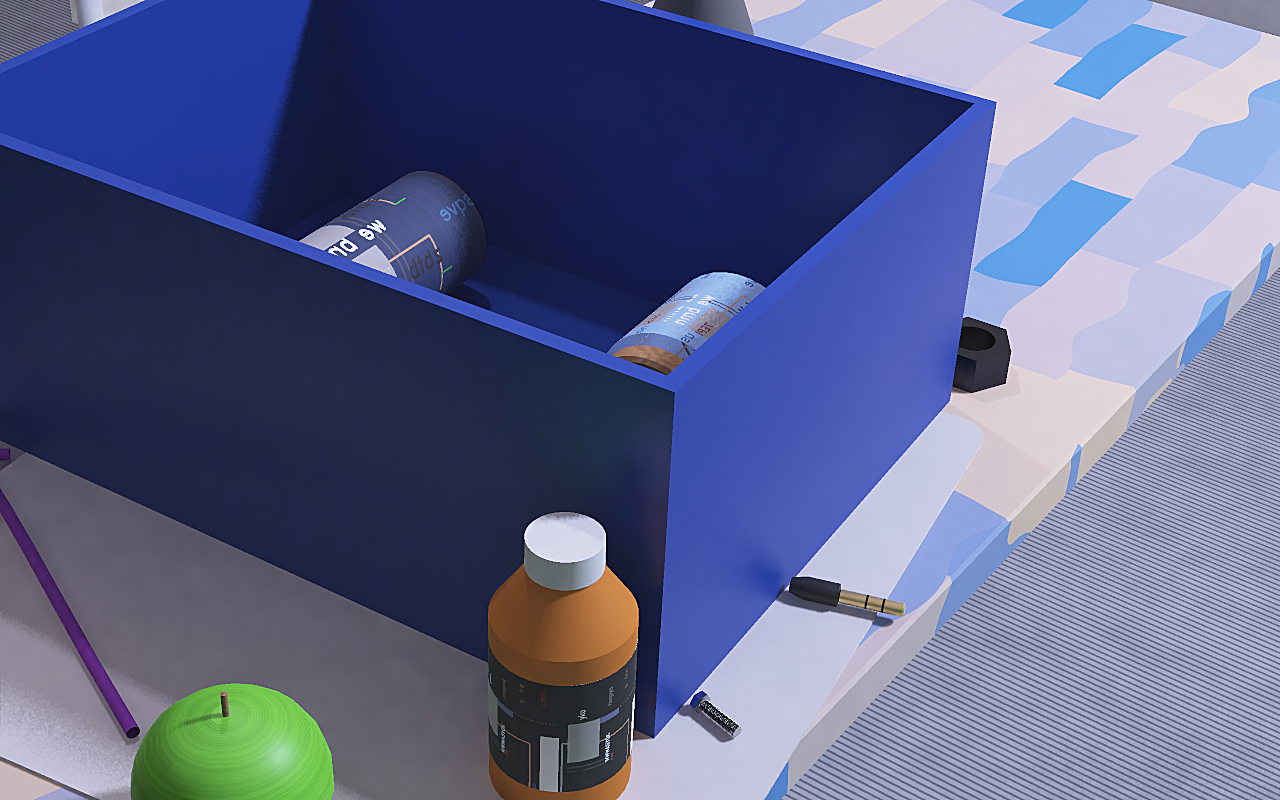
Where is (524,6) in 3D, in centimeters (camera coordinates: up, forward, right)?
(20.8, 101.7, -6.1)

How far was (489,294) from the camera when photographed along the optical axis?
3.496 feet

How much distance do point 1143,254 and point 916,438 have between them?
258 millimetres

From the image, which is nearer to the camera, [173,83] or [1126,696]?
[173,83]

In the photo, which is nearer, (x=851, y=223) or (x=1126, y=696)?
(x=851, y=223)

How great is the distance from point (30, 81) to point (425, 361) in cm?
28.9

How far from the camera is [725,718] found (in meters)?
0.79

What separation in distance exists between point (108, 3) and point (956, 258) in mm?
1423

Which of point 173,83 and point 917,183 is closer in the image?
point 917,183

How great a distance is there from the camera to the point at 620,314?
1054 millimetres

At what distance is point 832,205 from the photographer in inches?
38.31

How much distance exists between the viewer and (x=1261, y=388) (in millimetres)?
2664

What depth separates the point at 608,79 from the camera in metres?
1.01

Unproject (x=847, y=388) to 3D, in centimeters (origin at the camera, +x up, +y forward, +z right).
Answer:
(0.5, 85.3, 9.2)

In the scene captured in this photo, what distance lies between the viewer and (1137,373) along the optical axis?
1033mm

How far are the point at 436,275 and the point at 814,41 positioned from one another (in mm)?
482

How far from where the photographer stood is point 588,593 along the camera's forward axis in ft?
2.31
